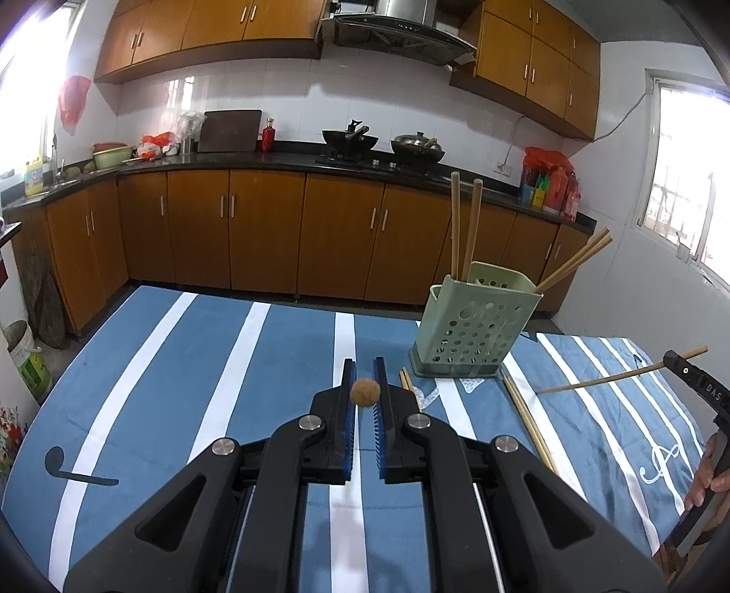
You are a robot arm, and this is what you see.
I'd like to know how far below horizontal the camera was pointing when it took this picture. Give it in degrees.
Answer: 30
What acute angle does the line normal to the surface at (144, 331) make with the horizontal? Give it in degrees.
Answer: 90
